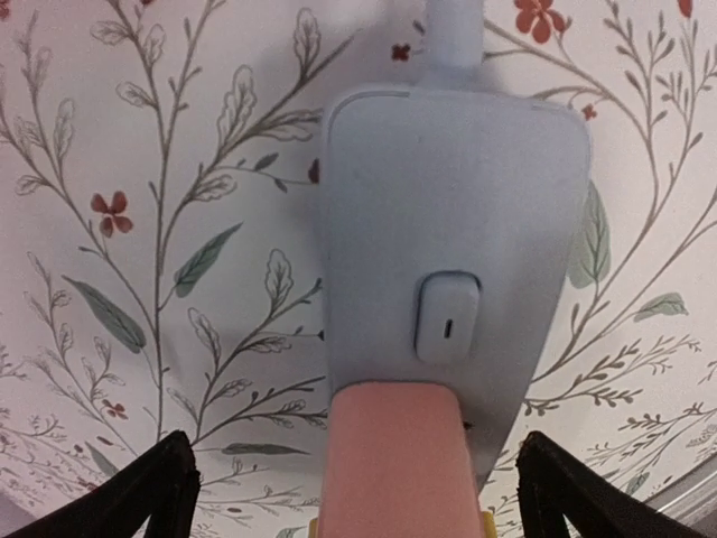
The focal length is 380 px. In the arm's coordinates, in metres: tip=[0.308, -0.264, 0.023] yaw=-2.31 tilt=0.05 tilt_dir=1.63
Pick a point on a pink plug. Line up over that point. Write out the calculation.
Pink plug: pixel (397, 461)
Spot straight below the gripper: (358, 399)
Error right in the picture ≈ 0.007 m
Error up in the picture ≈ 0.036 m, after correcting for the viewing angle (in raw pixels, the point is below the landing spot)
Picture right, in the arm's axes = (cos(yaw), sin(yaw)) = (cos(-2.31), sin(-2.31)) = (-0.674, -0.739)
Picture up, in the arm's axes = (-sin(yaw), cos(yaw)) = (0.739, -0.674)
Move = error right * picture right + error up * picture up = 0.007 * (-0.674, -0.739) + 0.036 * (0.739, -0.674) = (0.022, -0.029) m
New position = tip + move = (0.308, -0.264) + (0.022, -0.029) = (0.330, -0.293) m
Distance to move = sqrt(0.022^2 + (-0.029)^2) = 0.036 m
Lined up before the move (within 0.02 m)? 0.036 >= 0.02, so no
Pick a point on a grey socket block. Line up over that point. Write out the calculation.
Grey socket block: pixel (453, 224)
Spot straight below the gripper: (358, 399)
Error right in the picture ≈ 0.015 m
Error up in the picture ≈ 0.068 m
Picture right, in the arm's axes = (cos(yaw), sin(yaw)) = (cos(-2.31), sin(-2.31)) = (-0.674, -0.739)
Picture up, in the arm's axes = (-sin(yaw), cos(yaw)) = (0.739, -0.674)
Move = error right * picture right + error up * picture up = 0.015 * (-0.674, -0.739) + 0.068 * (0.739, -0.674) = (0.040, -0.057) m
New position = tip + move = (0.308, -0.264) + (0.040, -0.057) = (0.348, -0.321) m
Distance to move = sqrt(0.040^2 + (-0.057)^2) = 0.070 m
Lined up before the move (within 0.02 m)? 0.070 >= 0.02, so no
